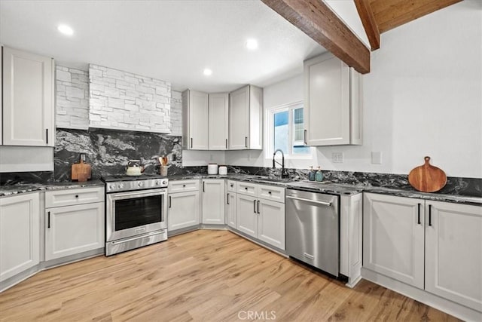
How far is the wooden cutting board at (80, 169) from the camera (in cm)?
302.0
